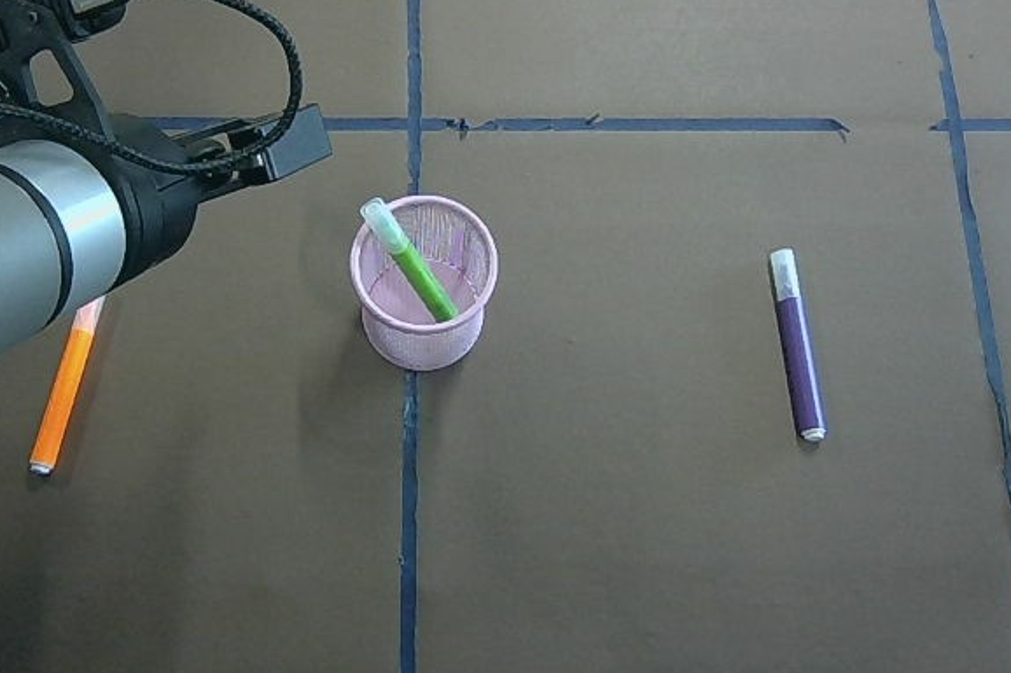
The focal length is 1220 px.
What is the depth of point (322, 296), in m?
0.85
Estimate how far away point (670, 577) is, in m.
0.79
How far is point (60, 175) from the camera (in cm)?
49.3
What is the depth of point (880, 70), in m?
0.92
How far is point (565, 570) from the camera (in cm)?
78.7
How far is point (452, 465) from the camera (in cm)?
81.0
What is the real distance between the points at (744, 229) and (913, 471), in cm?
19.8
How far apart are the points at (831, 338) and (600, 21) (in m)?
0.29
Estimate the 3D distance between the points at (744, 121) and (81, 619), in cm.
57.2
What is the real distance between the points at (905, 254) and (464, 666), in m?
0.42
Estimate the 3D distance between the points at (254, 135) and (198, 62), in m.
0.37
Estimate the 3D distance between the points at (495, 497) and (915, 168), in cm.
39.1
